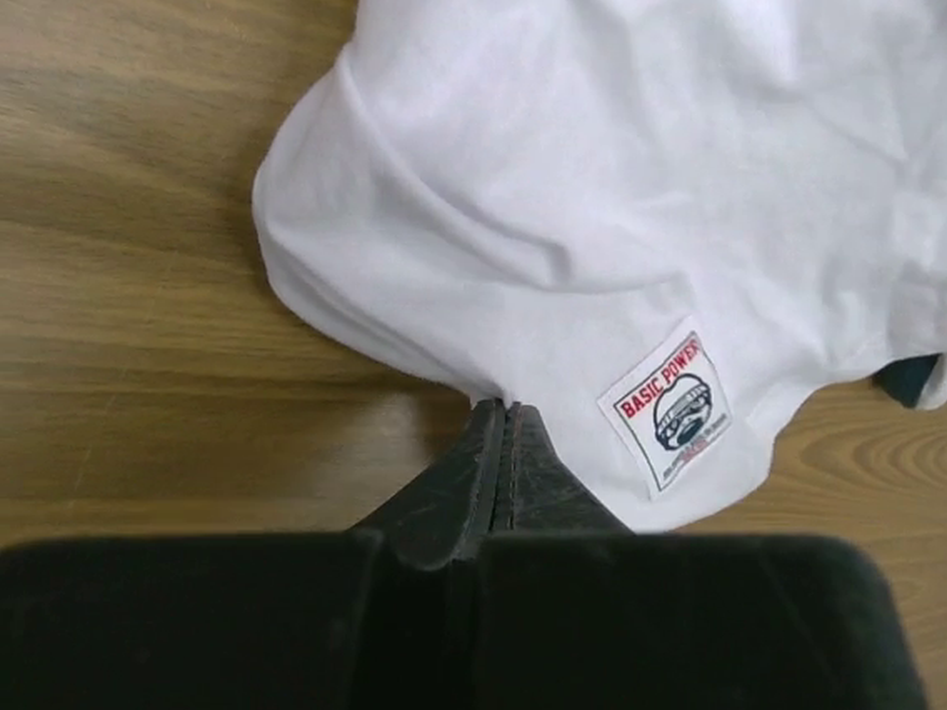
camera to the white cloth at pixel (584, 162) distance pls ~0.163 metres
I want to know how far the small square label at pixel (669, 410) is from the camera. ~0.196 metres
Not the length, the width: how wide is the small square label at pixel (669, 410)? ~0.036 metres
